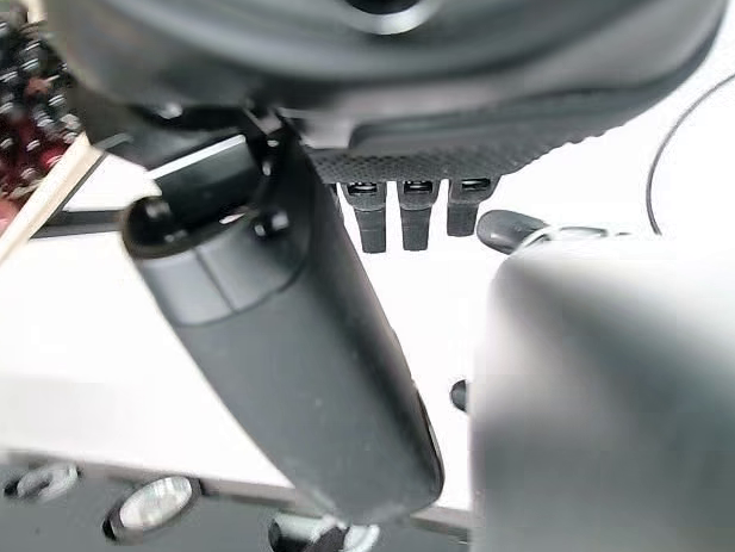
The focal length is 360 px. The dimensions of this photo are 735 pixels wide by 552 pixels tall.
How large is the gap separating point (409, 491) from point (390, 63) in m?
0.10

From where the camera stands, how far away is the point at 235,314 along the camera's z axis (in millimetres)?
58

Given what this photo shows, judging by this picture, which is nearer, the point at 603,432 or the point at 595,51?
the point at 595,51

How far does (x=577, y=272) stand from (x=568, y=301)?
0.076ft

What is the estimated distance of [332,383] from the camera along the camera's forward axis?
0.07 meters

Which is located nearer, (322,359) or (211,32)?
(211,32)

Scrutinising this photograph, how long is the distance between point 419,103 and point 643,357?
0.13 metres

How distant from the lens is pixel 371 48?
47 mm

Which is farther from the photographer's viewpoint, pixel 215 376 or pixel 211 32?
pixel 215 376

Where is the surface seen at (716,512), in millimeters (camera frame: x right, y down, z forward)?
(139, 94, 135)

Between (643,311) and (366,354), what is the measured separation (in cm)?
12.5

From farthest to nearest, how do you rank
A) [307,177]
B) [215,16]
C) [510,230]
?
1. [510,230]
2. [307,177]
3. [215,16]

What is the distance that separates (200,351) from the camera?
0.06 meters

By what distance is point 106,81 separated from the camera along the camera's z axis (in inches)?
2.01

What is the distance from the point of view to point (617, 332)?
0.14m

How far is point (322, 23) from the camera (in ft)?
0.14

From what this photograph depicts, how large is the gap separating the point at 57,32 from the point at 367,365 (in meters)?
0.07

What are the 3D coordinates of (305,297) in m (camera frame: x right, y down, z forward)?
(-0.011, 0.004, 0.062)

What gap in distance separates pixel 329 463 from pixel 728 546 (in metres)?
0.16

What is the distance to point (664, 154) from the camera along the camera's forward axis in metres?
0.51

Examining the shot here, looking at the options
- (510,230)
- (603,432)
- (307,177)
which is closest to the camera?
(307,177)

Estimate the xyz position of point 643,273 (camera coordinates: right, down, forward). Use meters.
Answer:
(0.126, -0.001, 0.162)

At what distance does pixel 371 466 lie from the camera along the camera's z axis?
87mm
